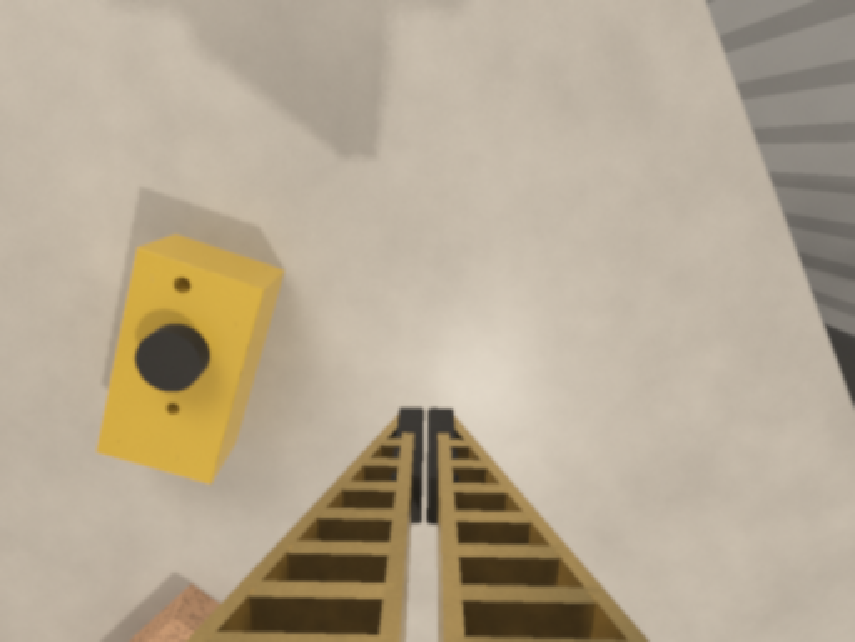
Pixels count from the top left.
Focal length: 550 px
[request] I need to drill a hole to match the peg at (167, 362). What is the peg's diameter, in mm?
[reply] 25
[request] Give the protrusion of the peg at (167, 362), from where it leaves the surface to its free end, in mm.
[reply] 11
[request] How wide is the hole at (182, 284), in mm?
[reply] 7
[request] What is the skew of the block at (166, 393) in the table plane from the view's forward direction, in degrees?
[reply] 24
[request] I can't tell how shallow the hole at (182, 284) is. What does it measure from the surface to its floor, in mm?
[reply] 13
